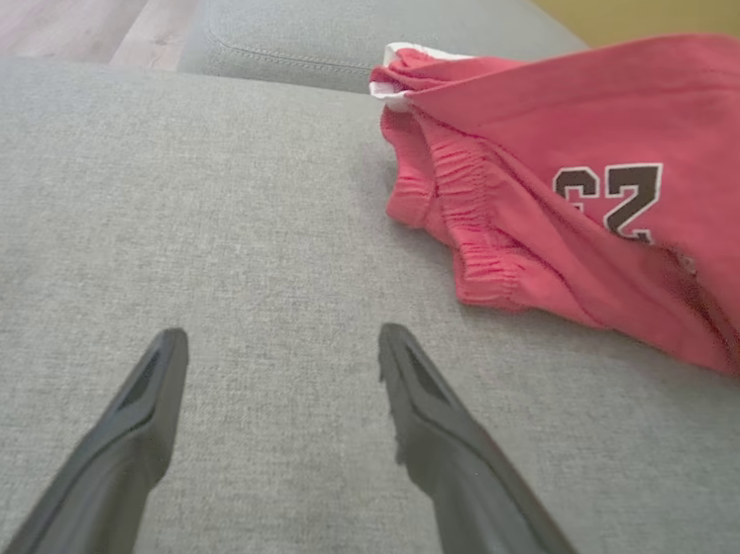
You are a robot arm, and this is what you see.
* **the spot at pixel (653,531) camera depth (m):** 0.16
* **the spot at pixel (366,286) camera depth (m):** 0.20
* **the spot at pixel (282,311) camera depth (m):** 0.18
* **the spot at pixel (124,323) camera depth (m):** 0.15
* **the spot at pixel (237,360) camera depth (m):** 0.16
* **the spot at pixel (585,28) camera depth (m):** 0.83
